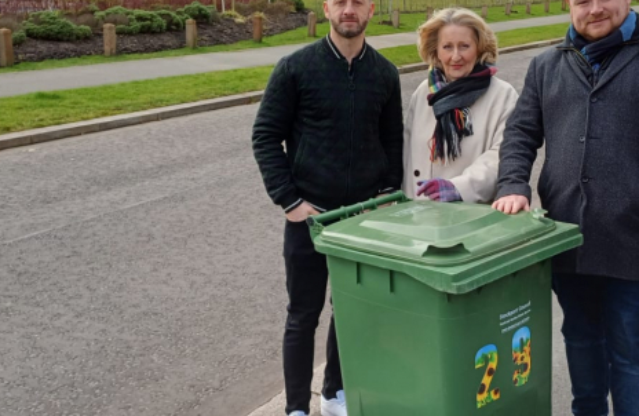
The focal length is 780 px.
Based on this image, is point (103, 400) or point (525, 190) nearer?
point (525, 190)

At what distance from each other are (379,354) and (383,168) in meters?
0.99

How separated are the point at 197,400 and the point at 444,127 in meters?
1.81

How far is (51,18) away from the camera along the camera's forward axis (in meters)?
18.6

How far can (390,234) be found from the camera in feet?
7.74

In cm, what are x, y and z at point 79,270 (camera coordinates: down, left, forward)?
(42, 163, 549)

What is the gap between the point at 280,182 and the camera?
309 cm

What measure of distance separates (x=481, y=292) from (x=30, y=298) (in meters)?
3.61

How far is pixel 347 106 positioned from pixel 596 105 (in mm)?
969

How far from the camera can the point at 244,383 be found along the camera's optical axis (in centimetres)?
395

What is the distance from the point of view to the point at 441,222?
240cm

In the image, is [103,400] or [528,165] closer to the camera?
[528,165]

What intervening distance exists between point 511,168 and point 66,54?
53.3 feet

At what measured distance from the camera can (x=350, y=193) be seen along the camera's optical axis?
10.4ft

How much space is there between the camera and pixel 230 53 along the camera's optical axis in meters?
18.7

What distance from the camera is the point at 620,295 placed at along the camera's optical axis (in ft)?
8.85

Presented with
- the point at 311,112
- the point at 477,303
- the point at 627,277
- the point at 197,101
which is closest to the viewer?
the point at 477,303

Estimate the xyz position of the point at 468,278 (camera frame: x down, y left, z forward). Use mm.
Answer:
(193, -407, 2114)

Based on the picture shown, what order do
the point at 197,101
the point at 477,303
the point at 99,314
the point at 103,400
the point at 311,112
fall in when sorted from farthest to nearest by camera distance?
the point at 197,101 → the point at 99,314 → the point at 103,400 → the point at 311,112 → the point at 477,303

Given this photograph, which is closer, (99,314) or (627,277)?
(627,277)

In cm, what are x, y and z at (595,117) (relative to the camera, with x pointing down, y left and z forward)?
(-31, -94, 260)

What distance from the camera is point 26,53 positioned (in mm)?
17006

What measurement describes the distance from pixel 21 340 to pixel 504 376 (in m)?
3.05
